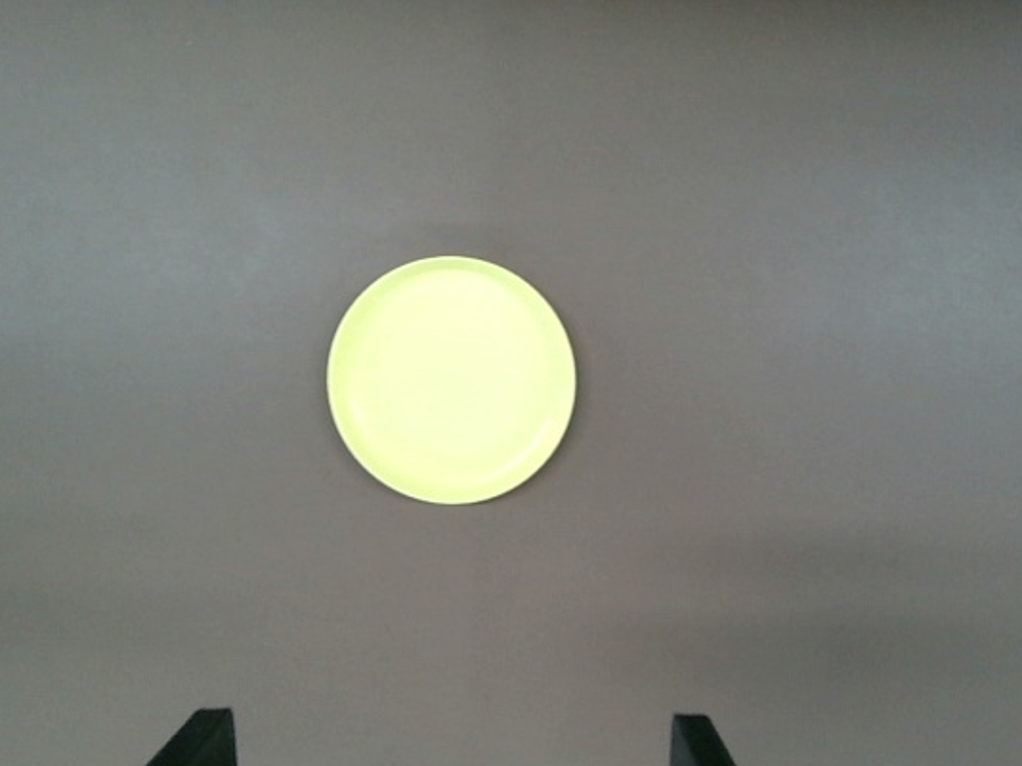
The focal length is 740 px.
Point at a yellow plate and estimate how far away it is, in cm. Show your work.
Location: (449, 358)
Edges: (327, 380), (574, 380)
Span in the image = 574 − 327 = 247 px
True span ≈ 18.6 cm
Depth = focal length × true span ÷ span in the image = 740 × 18.6 ÷ 247 = 55.7 cm
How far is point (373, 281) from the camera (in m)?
0.563
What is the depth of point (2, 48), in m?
0.542
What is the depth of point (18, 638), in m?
0.606
